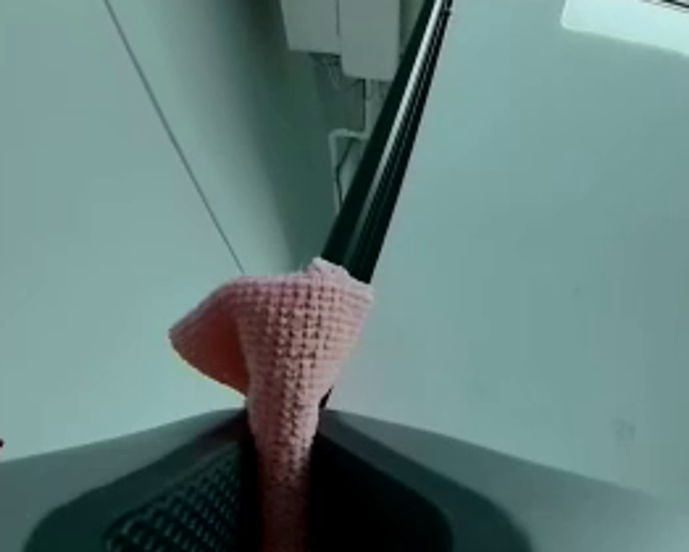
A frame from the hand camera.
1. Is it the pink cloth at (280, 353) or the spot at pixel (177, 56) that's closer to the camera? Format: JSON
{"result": "pink cloth at (280, 353)"}
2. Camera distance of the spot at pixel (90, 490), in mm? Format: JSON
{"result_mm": 58}
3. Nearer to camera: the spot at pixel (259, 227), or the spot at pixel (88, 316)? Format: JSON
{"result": "spot at pixel (88, 316)"}
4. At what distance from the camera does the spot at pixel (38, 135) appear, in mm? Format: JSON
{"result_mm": 806}
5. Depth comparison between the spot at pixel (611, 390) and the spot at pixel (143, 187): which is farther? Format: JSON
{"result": "spot at pixel (143, 187)"}
